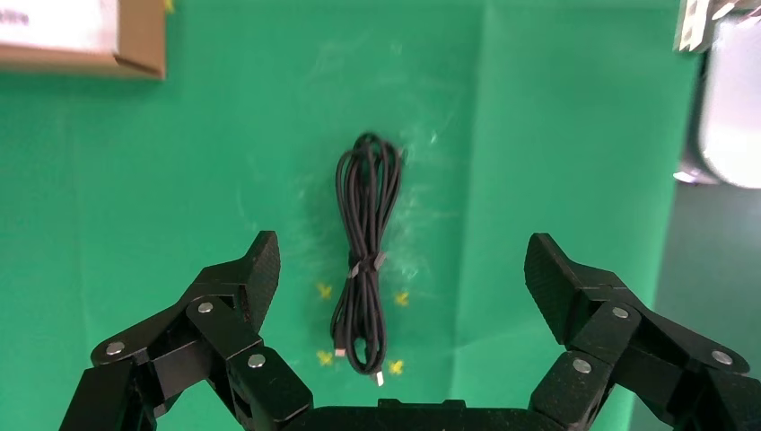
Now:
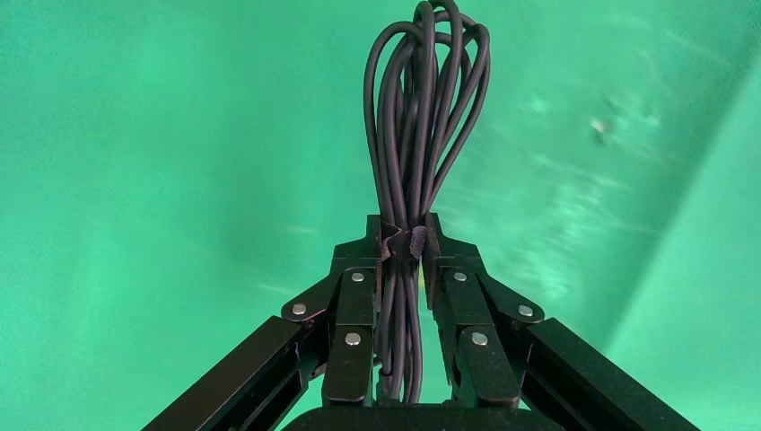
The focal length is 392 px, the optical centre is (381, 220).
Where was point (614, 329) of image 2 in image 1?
[456, 306]
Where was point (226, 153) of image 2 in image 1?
[152, 261]
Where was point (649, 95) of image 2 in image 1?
[419, 142]
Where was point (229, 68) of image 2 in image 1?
[137, 203]
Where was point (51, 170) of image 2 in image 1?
[33, 309]
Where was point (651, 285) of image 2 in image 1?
[469, 268]
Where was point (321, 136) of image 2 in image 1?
[213, 231]
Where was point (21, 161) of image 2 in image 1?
[9, 309]
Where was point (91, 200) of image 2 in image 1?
[68, 322]
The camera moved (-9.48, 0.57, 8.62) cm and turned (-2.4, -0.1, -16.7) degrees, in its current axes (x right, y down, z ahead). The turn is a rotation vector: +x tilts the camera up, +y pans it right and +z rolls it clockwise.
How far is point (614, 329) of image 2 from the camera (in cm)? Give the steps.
Match in image 1: (456, 306)
Lens distortion: small
Corrected for the turn = (456, 306) rotated by (2.4, 0.1, 16.7) degrees = (431, 307)
Shift in x = 431 - 614 = -183 px
Pixels from centre = 431 - 381 = 50 px
Depth = (focal length × move right - pixels from centre × move ahead) / shift = (392 × (-9.48) - 50 × 8.62) / (-183) = (-3716.16 - 431) / (-183) = -4147.16 / (-183) = 22.7 cm
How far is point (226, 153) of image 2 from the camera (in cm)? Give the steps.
Match in image 1: (152, 261)
Lens distortion: small
Corrected for the turn = (152, 261) rotated by (2.4, 0.1, 16.7) degrees = (153, 177)
Shift in x = 153 - 226 = -73 px
Pixels from centre = 153 - 381 = -228 px
Depth = (focal length × move right - pixels from centre × move ahead) / shift = (392 × (-9.48) - (-228) × 8.62) / (-73) = (-3716.16 - (-1965.36)) / (-73) = -1750.8 / (-73) = 24.0 cm
